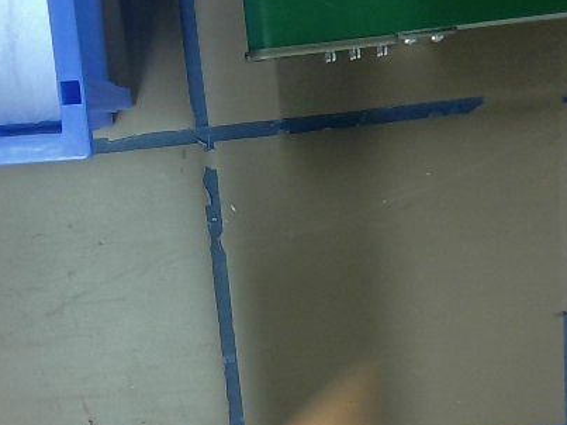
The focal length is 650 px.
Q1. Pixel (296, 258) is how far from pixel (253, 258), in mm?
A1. About 29 millimeters

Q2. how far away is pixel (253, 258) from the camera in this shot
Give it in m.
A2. About 0.445 meters

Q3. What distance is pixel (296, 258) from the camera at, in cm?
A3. About 44.8 centimeters

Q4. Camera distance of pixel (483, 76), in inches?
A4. About 17.3 inches

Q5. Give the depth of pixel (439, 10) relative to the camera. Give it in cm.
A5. About 36.0 centimeters

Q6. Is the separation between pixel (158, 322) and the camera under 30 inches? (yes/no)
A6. Yes

